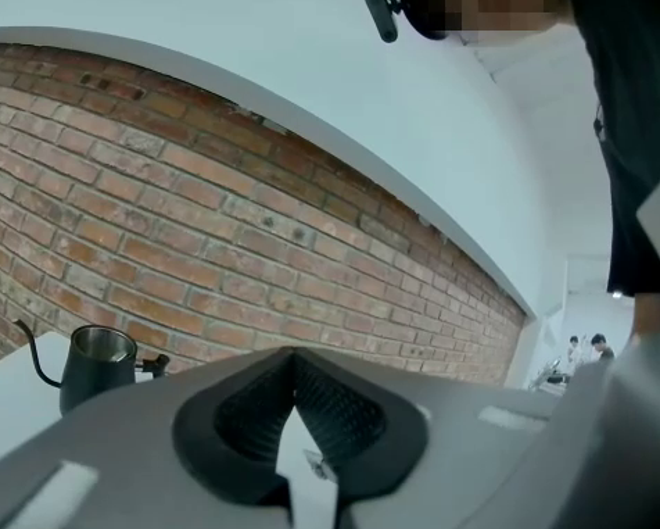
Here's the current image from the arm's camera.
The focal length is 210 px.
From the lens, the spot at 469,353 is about 105.0 cm away.
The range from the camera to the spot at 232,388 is 6.5 cm.
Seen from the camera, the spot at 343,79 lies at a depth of 39.5 cm.
